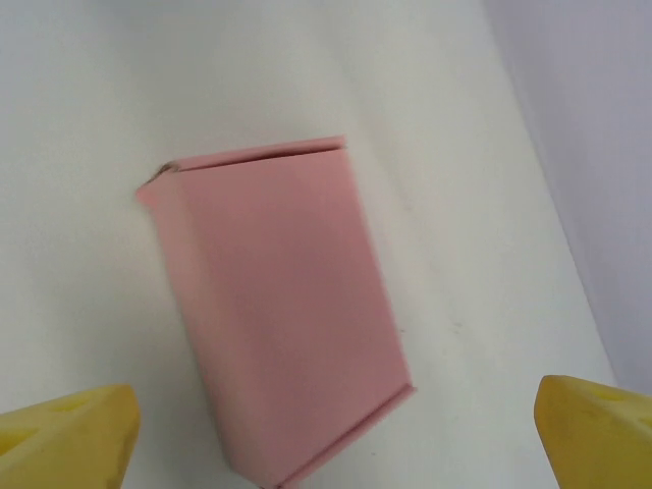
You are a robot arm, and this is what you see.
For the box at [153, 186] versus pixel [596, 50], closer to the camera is the box at [153, 186].
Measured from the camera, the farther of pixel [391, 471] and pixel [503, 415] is pixel [503, 415].
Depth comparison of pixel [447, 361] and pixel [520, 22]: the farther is pixel [520, 22].
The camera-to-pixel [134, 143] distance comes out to nineteen centimetres.
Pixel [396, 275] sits twenty-nine centimetres from the camera.
